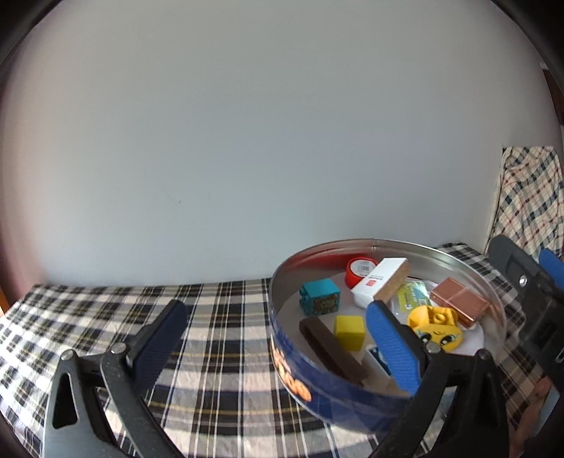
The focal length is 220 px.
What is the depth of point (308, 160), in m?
0.311
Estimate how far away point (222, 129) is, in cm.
28.3
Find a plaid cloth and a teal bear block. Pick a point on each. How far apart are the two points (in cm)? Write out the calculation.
Plaid cloth: pixel (219, 338), depth ≈ 22.2 cm
Teal bear block: pixel (320, 296), depth ≈ 23.3 cm
Offset in the image plane ≈ 12.5 cm
Depth offset = 23.3 - 22.2 = 1.1 cm
Distance = √(offset in the image plane² + depth offset²) = √(12.5² + 1.1²) = 12.5 cm
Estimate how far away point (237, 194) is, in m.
0.317
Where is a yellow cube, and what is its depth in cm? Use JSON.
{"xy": [349, 332], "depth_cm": 17.7}
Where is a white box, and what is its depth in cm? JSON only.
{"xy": [381, 278], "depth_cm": 23.6}
